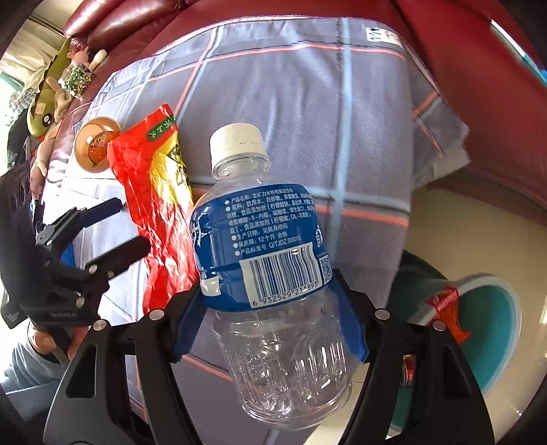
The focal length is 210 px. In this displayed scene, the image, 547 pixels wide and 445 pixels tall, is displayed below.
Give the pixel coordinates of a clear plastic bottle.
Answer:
(269,259)

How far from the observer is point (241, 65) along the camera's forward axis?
6.59 inches

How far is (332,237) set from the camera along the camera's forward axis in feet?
0.410

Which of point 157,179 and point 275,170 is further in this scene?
point 157,179

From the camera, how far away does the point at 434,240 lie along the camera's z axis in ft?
1.593

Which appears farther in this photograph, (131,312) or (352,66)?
(131,312)

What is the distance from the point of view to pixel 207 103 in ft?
0.563

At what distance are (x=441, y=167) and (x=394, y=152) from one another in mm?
186

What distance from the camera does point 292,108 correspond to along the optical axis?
0.472 ft

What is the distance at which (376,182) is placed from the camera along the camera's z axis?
4.71 inches

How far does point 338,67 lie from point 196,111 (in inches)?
5.36

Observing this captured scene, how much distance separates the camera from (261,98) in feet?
0.504

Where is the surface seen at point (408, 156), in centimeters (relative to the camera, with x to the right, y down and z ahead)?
(9.4, -4.4, 11.7)

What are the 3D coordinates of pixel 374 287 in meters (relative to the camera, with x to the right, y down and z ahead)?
(0.064, 0.041, 0.114)

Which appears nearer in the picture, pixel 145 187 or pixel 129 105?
pixel 145 187

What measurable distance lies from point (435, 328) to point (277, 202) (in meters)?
0.086

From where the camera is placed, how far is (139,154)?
0.169m

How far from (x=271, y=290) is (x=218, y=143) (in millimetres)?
71

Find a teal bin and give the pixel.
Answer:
(492,328)
